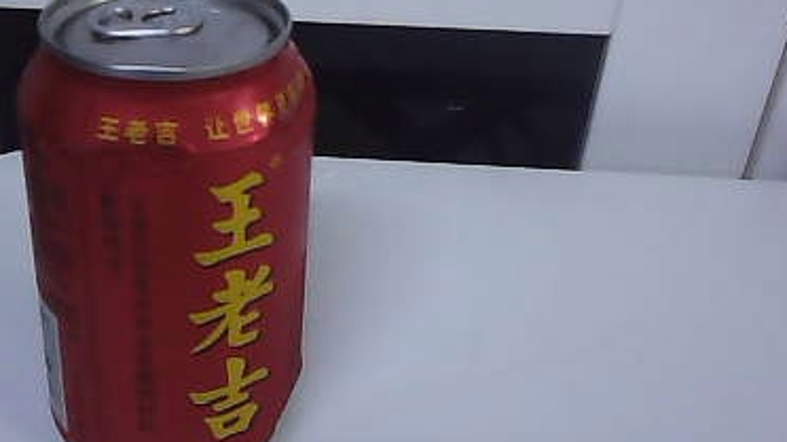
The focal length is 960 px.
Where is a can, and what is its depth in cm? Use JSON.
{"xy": [170, 233], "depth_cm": 19.4}
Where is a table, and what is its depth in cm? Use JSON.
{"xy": [584, 362], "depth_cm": 28.1}
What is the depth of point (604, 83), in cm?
39.7
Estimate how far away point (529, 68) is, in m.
0.40
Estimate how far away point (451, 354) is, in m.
0.28
